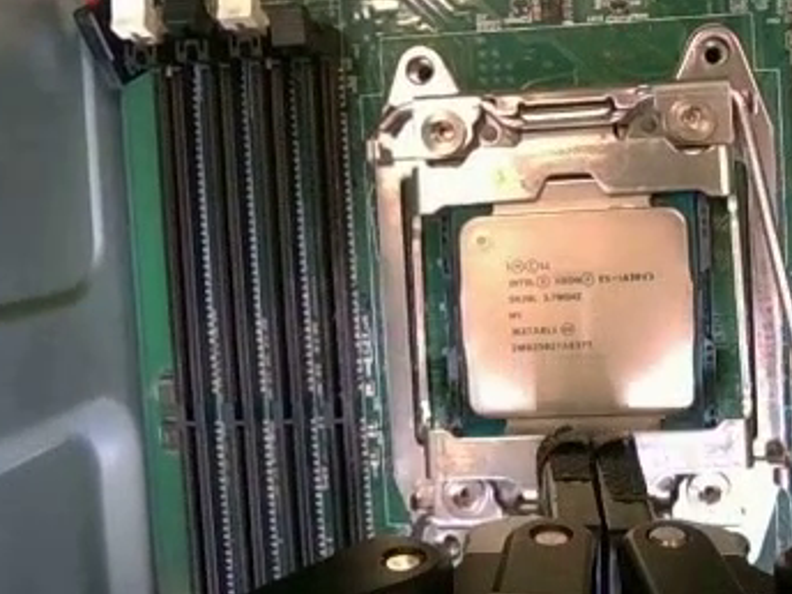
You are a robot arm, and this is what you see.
How wide is the cpu, so I know how far to open the claw? Reply in plain English.
=> 4.2 cm, roughly.
